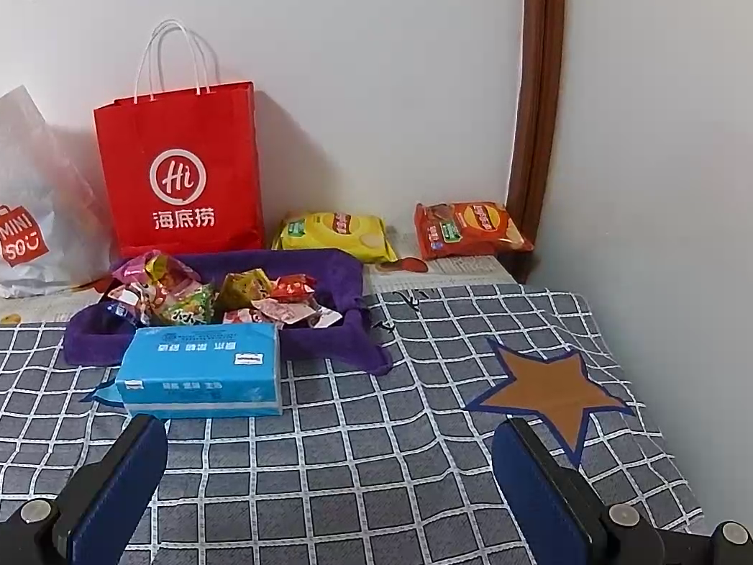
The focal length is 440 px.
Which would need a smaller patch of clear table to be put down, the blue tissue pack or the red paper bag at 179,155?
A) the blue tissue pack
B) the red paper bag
A
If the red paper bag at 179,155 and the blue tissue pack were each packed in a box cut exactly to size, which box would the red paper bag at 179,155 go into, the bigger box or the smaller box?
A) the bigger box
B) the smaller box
A
